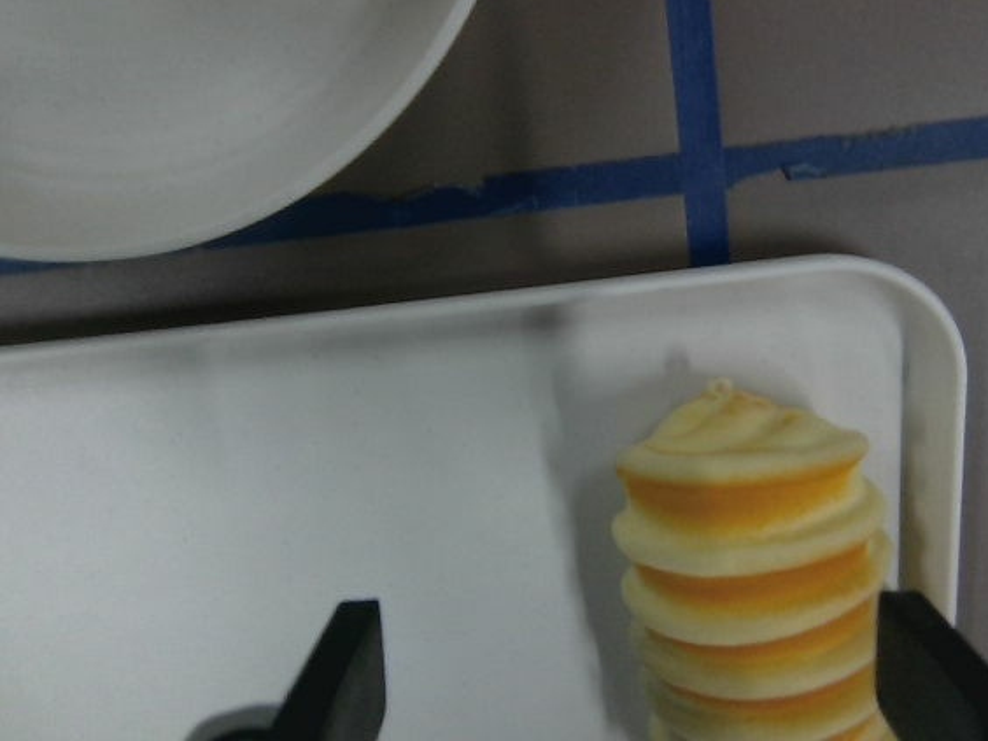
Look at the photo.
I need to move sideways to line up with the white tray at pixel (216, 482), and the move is 10.4cm to the left.
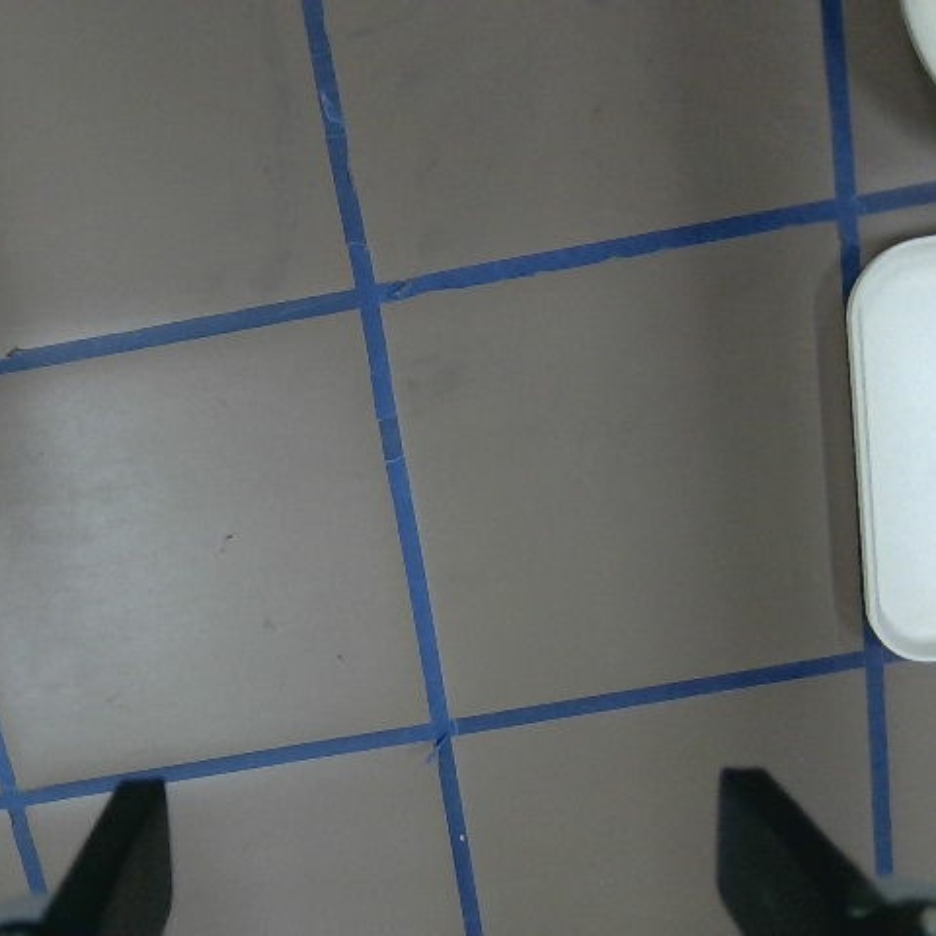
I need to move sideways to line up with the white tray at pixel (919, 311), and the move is 26.0cm to the right.
